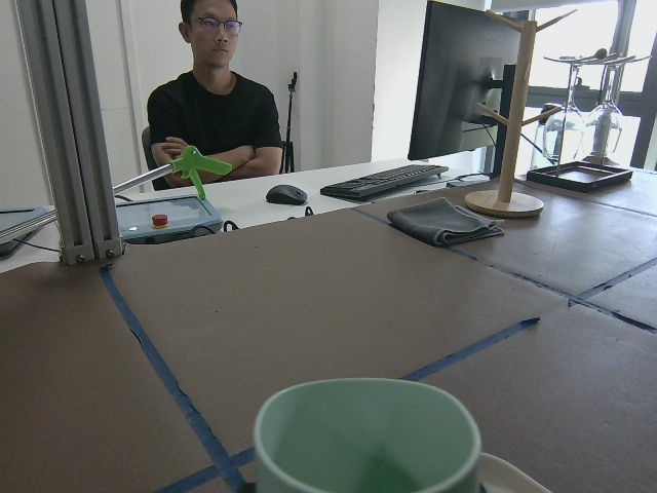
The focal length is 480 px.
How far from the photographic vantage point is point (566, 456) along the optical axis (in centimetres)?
30.1

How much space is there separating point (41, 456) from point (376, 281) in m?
0.351

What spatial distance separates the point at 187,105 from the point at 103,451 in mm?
1450

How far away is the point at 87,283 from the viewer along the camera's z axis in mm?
526

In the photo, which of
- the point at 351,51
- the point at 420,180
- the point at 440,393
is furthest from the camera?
the point at 351,51

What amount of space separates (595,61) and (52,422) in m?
1.004

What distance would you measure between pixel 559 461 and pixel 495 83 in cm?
103.9

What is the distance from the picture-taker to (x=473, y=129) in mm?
1165

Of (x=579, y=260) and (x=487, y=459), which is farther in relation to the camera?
(x=579, y=260)

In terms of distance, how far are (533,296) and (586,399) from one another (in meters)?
0.173

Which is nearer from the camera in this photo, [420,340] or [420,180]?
[420,340]

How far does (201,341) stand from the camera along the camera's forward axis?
16.58 inches

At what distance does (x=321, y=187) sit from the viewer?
1366 millimetres

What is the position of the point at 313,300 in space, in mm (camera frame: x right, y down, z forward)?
(-16, 53, 497)

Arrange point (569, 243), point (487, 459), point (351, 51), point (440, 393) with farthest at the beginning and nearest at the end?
point (351, 51), point (569, 243), point (487, 459), point (440, 393)

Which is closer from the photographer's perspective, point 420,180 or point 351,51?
point 420,180

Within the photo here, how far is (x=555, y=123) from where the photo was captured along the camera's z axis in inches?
41.87

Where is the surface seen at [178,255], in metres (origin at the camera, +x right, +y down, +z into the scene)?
(-0.193, 0.008, 0.611)

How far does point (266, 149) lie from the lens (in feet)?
5.482

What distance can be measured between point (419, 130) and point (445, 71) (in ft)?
0.441

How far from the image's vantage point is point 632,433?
1.049ft

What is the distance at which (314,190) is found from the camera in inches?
52.27

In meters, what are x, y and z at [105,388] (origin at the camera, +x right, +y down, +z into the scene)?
(-0.168, 0.105, 0.359)
